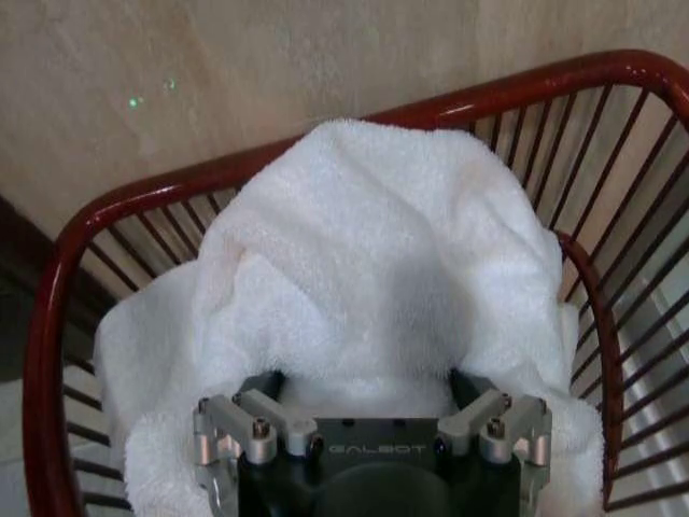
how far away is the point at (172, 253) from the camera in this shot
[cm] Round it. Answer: About 27 cm from the camera.
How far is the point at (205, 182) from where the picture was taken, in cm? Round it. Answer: It's 23 cm away.
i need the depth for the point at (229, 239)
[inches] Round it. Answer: Roughly 7 in.
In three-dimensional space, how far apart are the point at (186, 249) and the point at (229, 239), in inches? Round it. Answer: Somewhere around 4 in.
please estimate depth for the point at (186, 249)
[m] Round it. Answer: It's 0.28 m away.
